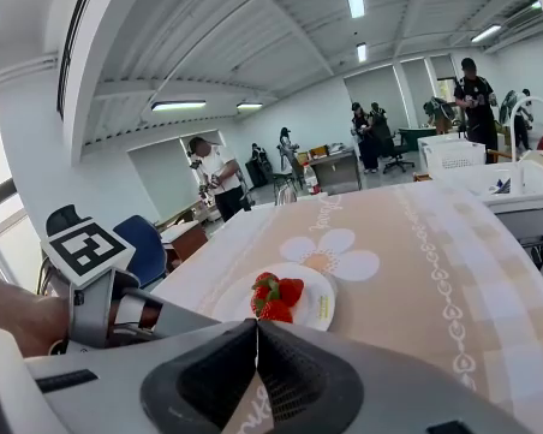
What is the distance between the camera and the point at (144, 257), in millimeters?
Close to 1208 mm.
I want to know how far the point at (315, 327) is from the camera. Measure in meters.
It's 0.165 m away.
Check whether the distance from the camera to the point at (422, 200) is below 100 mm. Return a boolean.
false
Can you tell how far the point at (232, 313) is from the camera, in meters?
Depth: 0.220 m.
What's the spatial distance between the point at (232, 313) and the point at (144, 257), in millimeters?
I get 1380 mm.
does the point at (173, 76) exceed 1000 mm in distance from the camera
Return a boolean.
true
